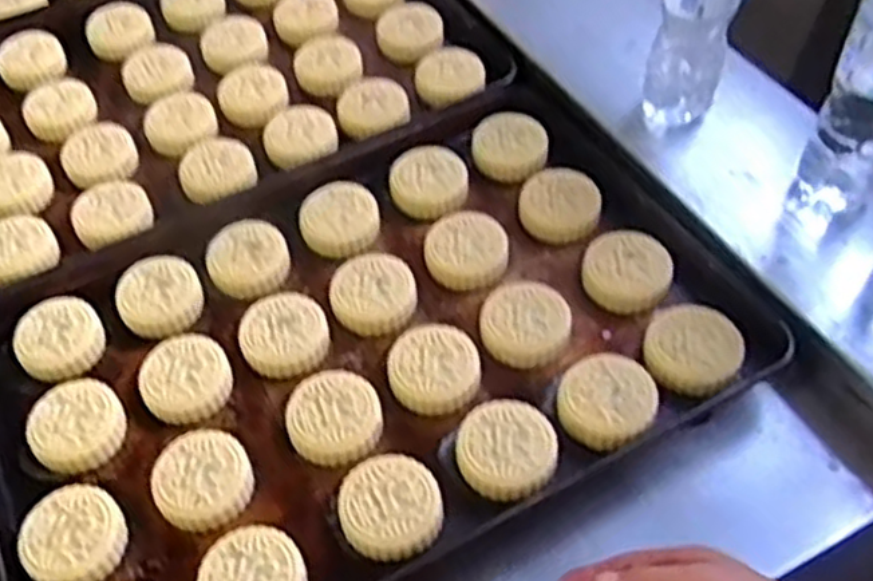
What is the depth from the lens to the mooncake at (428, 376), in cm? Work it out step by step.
Edge pixels: (386, 371), (482, 371)
Physical size parallel to the image plane ≈ 7.6 cm
Apparent size = 482 − 386 = 96 px
Focal length ≈ 880 px
Depth = focal length × physical size / apparent size = 880 × 7.6 / 96 = 69.7 cm
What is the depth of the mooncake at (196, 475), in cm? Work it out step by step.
Edge pixels: (149, 481), (255, 481)
Physical size parallel to the image plane ≈ 7.8 cm
Apparent size = 255 − 149 = 106 px
Depth = focal length × physical size / apparent size = 880 × 7.8 / 106 = 64.8 cm
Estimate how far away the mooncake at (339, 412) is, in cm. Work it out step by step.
Edge pixels: (284, 418), (383, 419)
Physical size parallel to the image plane ≈ 7.6 cm
Apparent size = √((383 − 284)² + (419 − 418)²) = 99 px
Depth = focal length × physical size / apparent size = 880 × 7.6 / 99 = 67.6 cm
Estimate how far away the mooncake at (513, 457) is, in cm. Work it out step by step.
Edge pixels: (453, 450), (559, 450)
Physical size parallel to the image plane ≈ 7.7 cm
Apparent size = 559 − 453 = 106 px
Depth = focal length × physical size / apparent size = 880 × 7.7 / 106 = 63.9 cm
